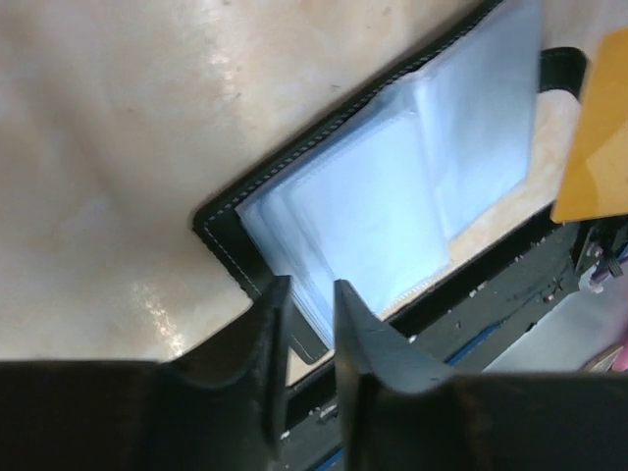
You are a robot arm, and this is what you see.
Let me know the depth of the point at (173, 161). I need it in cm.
The point at (173, 161) sits about 11.5 cm away.
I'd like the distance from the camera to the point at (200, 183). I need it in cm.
Close to 12.3 cm.
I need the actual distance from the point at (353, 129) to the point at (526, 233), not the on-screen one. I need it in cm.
~21.5 cm
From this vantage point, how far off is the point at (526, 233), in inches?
Its depth is about 11.8 in.
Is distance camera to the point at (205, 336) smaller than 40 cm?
Yes.
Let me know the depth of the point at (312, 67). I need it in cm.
Around 12.6 cm.
